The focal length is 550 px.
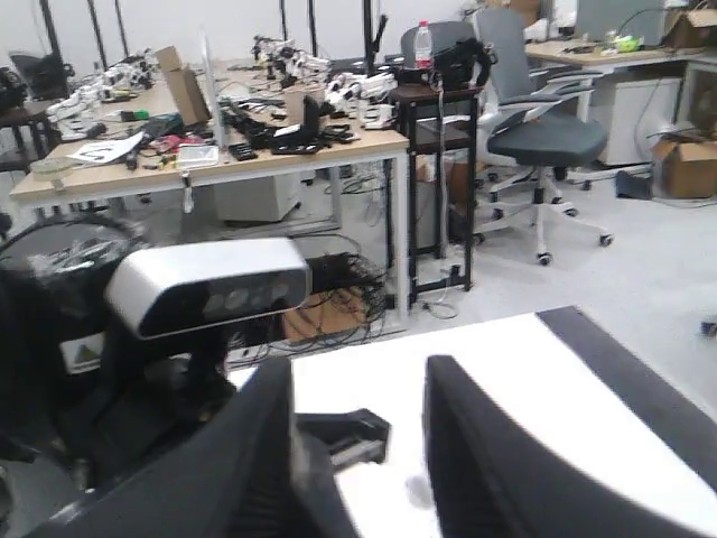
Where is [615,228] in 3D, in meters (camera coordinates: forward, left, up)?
(2.769, -1.280, 0.080)

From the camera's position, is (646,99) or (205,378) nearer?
(205,378)

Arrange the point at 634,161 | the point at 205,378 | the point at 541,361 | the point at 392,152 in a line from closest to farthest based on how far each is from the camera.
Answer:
the point at 205,378 → the point at 541,361 → the point at 392,152 → the point at 634,161

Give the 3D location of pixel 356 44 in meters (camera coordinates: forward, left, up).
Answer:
(4.386, 0.027, 1.589)

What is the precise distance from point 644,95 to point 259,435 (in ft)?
12.31

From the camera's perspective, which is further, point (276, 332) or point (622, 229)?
point (622, 229)

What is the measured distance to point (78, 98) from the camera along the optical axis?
2264 millimetres

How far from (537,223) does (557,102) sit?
0.57 m

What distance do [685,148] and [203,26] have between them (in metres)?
3.29

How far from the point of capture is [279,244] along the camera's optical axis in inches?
8.95

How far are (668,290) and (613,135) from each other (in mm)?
1518

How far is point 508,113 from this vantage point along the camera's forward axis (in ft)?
7.88

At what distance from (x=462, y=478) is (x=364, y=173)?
3517mm

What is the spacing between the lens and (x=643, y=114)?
334.3 cm

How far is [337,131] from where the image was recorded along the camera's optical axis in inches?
74.49

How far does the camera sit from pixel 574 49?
3.48 metres

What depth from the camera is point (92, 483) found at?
0.21m

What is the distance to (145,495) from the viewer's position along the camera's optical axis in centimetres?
6.8

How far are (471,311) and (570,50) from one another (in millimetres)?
2123

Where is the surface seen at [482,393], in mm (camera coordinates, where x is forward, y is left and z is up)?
(99, -22, -27)

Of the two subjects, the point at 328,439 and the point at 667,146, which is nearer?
the point at 328,439

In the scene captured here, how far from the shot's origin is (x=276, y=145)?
1804 mm

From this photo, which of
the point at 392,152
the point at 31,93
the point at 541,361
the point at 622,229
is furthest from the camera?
the point at 622,229
